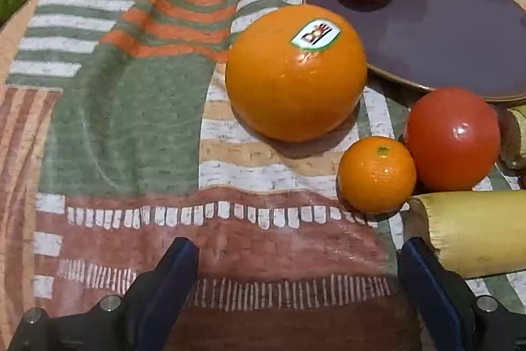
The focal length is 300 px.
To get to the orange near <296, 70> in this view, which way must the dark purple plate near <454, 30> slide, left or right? left
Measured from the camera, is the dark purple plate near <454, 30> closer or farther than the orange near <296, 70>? farther
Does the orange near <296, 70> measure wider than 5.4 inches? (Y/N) N
